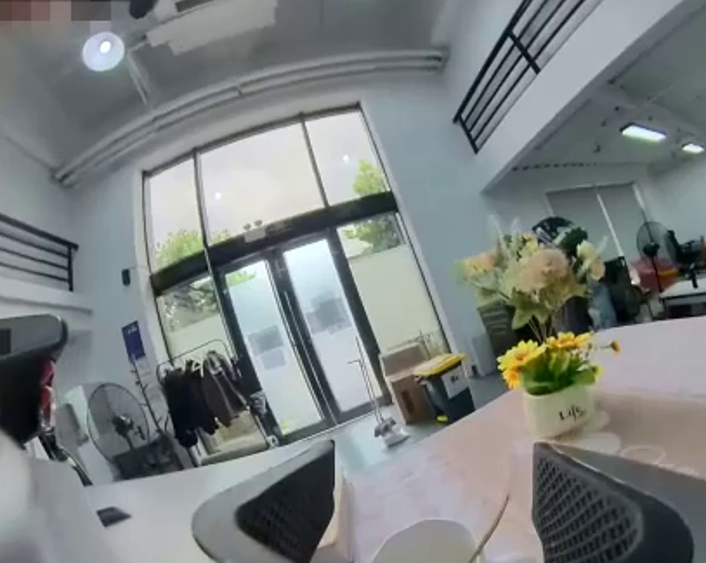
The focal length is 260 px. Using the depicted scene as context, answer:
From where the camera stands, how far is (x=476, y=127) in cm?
315.6

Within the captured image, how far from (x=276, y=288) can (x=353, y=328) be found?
3.489 ft

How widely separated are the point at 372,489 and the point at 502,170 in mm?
3400

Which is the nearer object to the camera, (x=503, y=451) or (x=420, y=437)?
(x=503, y=451)

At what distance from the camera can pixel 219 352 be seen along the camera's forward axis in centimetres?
301.1

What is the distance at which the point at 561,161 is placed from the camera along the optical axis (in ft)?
10.455

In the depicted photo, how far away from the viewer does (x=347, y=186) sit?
3.659m

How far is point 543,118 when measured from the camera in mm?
1886

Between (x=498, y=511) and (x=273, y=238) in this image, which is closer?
(x=498, y=511)

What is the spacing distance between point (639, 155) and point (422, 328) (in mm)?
5248

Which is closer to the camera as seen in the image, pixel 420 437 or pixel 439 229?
pixel 420 437

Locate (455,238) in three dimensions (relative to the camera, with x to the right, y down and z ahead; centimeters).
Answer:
(128.0, -58.7, 319.6)

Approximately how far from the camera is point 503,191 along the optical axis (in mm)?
3298

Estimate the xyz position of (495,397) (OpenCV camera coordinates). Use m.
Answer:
(1.267, 1.067, 2.000)

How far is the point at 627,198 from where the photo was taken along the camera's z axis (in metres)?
3.390

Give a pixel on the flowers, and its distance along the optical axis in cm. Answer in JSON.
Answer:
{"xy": [554, 380], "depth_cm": 29.6}

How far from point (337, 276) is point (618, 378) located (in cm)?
315.9

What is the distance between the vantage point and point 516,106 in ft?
7.172
